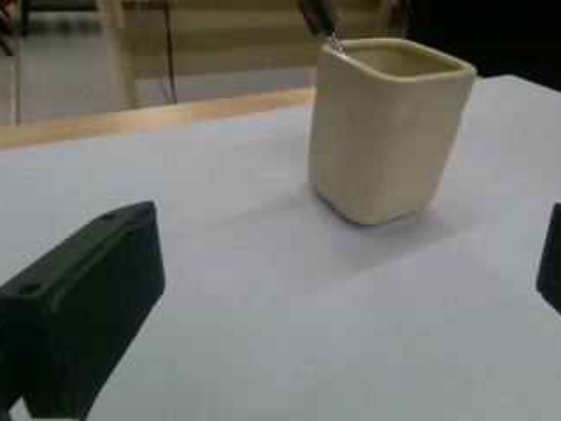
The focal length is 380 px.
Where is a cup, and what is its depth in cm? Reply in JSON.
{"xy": [388, 127], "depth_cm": 21.8}
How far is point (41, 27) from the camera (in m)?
3.217
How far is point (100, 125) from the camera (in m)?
0.406
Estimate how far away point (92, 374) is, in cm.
6.4
